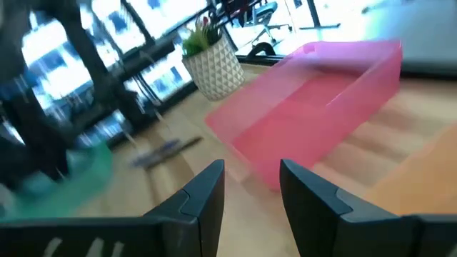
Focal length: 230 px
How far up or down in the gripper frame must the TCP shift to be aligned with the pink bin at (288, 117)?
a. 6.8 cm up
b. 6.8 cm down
b.
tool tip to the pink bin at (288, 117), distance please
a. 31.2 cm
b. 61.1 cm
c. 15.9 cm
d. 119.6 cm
a.
